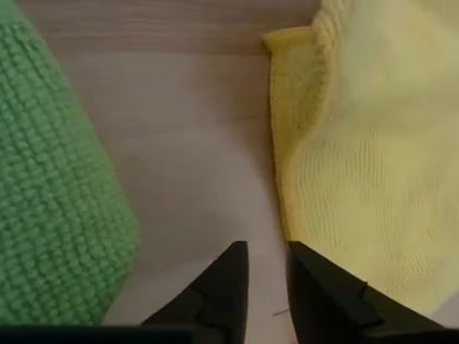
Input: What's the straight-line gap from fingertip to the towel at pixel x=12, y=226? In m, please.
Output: 0.070
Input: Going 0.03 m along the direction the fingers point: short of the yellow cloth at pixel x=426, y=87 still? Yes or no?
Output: yes
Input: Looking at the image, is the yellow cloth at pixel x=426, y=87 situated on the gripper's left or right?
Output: right
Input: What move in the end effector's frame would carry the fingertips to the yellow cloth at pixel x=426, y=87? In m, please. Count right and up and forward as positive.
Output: 0.068, 0.050, 0.056
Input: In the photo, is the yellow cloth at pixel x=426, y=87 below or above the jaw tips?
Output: above
